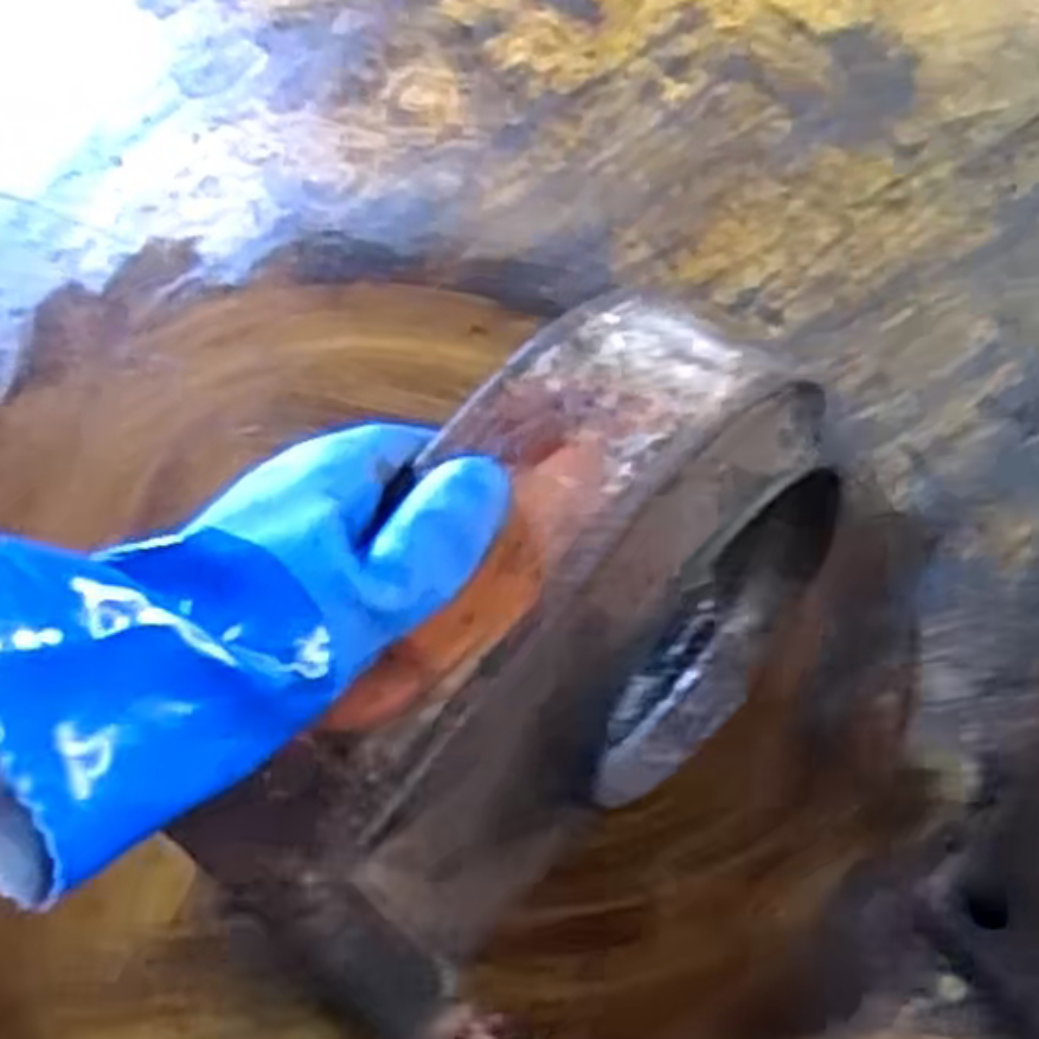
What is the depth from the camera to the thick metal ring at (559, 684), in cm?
55.7
